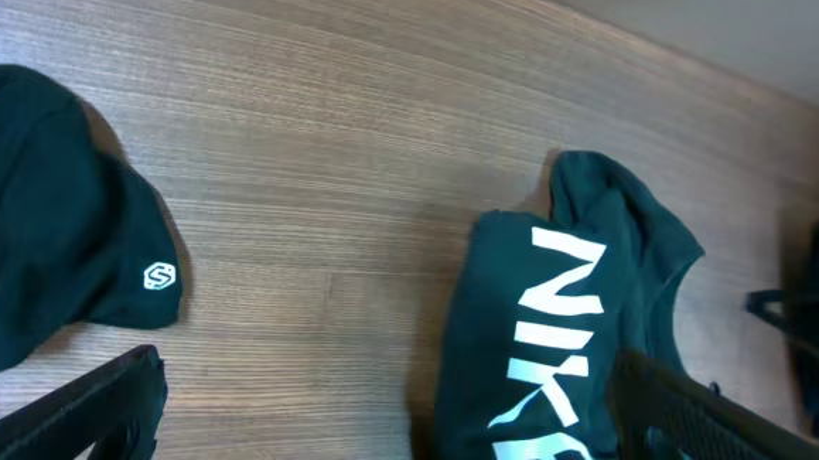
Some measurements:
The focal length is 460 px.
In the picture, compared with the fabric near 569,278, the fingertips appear lower.
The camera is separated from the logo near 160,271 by 11.1in.
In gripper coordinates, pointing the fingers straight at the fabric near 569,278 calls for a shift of 5.4in to the right and 5.1in down.
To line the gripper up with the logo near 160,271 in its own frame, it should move 5.5in to the left and 3.4in down.
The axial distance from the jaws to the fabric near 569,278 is 8.6in.
